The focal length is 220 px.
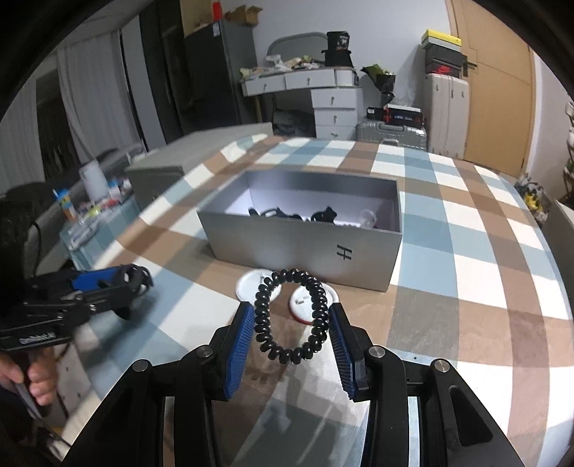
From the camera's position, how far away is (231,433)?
0.331 ft

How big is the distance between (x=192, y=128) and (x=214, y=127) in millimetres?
387

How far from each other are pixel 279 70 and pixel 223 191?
175.0cm

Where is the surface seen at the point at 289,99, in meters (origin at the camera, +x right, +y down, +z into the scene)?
(0.021, -1.330, 1.933)

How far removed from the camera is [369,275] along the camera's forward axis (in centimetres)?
17.3

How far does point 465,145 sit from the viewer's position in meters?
1.45

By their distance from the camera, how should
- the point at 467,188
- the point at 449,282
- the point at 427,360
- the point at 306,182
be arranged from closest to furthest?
1. the point at 427,360
2. the point at 449,282
3. the point at 306,182
4. the point at 467,188

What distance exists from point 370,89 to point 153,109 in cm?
249.7

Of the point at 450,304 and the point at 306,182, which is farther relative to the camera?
the point at 306,182

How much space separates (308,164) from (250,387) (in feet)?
1.32

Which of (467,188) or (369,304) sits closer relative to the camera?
(369,304)

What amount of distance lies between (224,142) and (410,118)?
46.34 inches

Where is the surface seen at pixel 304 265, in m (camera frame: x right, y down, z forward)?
(0.015, 0.028, 0.195)

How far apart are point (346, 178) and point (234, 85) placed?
6.445 ft

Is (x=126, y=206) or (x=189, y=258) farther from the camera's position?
(x=126, y=206)

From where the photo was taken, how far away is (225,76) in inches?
62.30

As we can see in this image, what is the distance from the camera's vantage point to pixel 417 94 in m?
1.44

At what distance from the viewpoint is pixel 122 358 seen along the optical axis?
0.15 m

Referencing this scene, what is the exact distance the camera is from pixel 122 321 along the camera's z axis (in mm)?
183

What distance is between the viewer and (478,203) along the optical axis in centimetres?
26.7

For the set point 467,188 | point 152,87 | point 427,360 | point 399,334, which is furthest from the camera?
point 152,87

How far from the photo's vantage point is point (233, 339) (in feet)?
0.25

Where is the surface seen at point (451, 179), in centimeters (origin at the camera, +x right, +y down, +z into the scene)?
(31.4, -11.0, 33.7)
